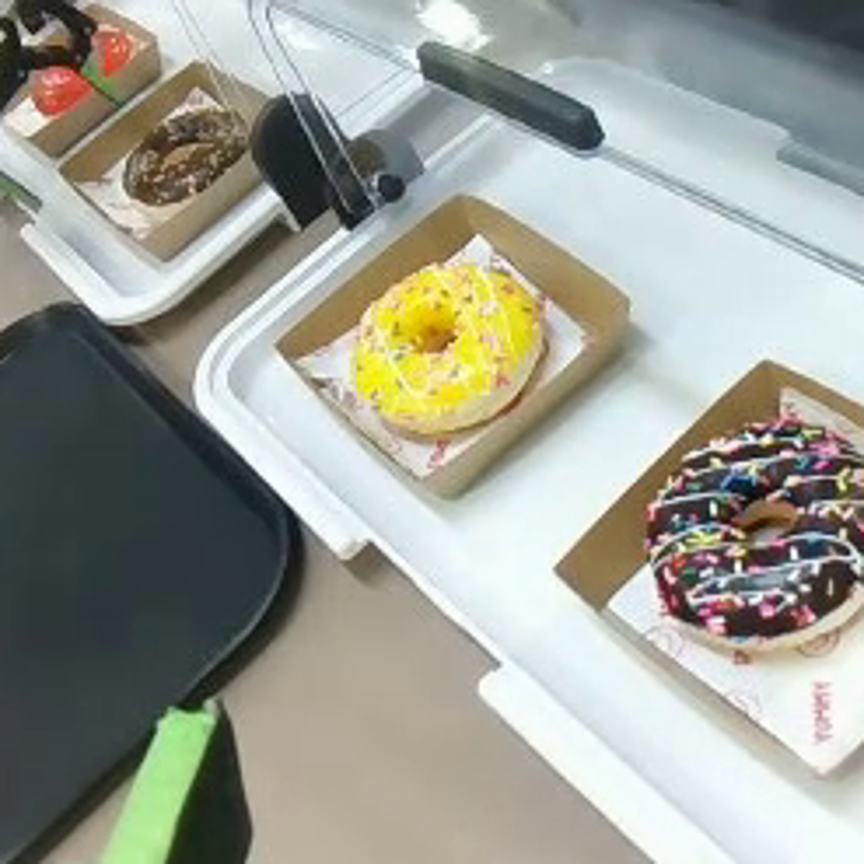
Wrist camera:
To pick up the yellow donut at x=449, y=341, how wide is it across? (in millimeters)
~91 millimeters
